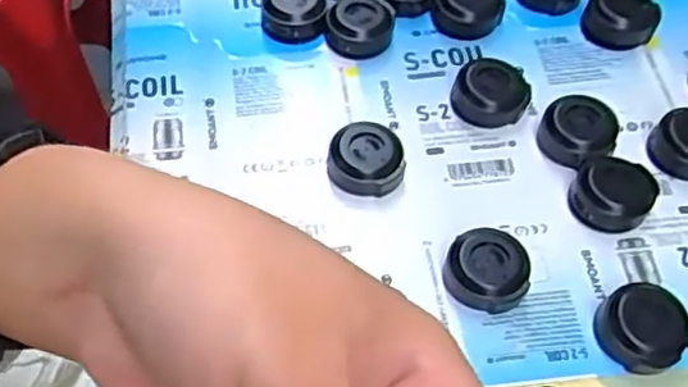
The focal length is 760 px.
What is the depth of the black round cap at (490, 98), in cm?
31.9
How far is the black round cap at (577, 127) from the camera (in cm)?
30.9
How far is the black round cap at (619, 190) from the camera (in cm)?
29.5
